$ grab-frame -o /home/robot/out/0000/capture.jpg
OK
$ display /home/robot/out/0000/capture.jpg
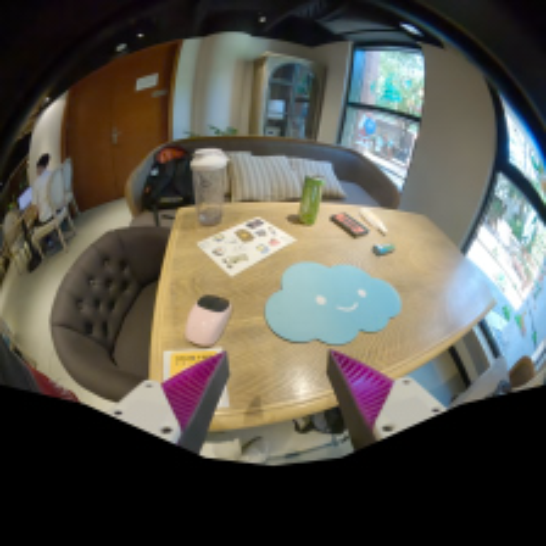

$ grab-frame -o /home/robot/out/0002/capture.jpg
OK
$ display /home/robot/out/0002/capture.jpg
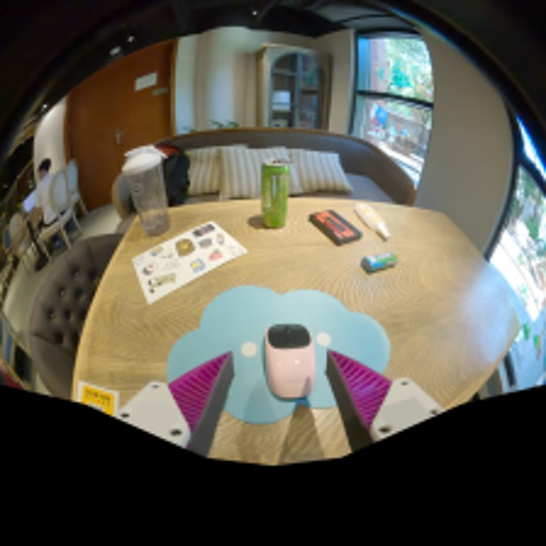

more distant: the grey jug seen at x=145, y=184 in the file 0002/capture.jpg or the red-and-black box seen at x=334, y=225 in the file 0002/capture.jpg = red-and-black box
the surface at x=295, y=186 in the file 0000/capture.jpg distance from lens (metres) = 1.295
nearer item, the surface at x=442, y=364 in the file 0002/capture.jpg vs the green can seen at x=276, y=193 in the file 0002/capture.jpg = surface at x=442, y=364 in the file 0002/capture.jpg
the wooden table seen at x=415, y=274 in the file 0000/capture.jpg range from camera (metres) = 0.514
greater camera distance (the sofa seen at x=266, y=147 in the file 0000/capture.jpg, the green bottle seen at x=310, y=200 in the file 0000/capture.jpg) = sofa
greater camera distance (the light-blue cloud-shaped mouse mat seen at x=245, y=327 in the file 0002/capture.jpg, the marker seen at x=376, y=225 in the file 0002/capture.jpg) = marker
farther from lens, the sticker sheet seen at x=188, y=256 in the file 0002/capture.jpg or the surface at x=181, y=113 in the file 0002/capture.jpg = surface at x=181, y=113 in the file 0002/capture.jpg
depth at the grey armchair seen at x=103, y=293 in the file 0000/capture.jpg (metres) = 0.542
